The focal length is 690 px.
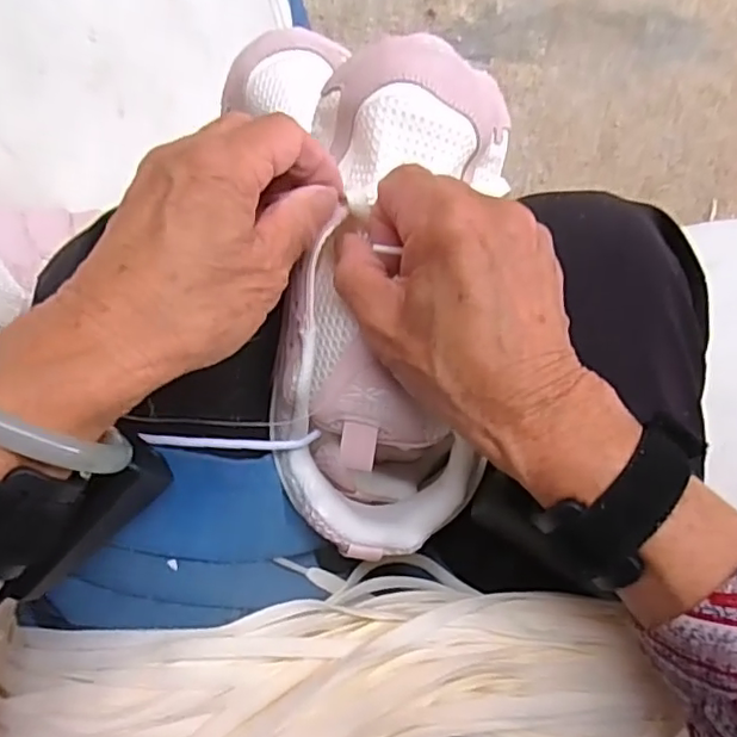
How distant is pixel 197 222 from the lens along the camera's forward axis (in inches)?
8.77

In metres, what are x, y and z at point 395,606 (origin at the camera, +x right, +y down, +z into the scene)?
(0.012, 0.110, 0.314)

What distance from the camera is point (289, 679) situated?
0.963ft

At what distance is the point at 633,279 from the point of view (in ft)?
1.046

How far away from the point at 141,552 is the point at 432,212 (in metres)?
0.182

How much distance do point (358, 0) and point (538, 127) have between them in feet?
0.801

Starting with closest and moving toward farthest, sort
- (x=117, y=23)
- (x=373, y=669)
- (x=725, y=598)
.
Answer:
(x=725, y=598) → (x=373, y=669) → (x=117, y=23)

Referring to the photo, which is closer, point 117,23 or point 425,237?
point 425,237

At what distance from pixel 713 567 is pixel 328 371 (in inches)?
6.51

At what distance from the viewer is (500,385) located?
0.788ft

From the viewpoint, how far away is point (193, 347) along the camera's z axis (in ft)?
0.721

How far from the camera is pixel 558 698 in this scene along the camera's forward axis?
0.290 metres

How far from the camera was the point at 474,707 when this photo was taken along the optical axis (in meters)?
0.287

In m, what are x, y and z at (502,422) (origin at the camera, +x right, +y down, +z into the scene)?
(0.047, 0.019, 0.242)

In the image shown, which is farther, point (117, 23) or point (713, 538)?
point (117, 23)

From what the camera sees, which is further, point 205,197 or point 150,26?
point 150,26

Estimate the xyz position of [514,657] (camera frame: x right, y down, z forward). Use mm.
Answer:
(64, 126, 295)

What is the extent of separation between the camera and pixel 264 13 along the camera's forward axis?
2.458 ft

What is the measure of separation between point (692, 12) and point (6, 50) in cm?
75.6

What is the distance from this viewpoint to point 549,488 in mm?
235

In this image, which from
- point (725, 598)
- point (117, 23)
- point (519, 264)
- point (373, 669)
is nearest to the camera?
point (725, 598)

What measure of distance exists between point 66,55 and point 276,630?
678 mm

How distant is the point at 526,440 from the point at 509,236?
0.073 m
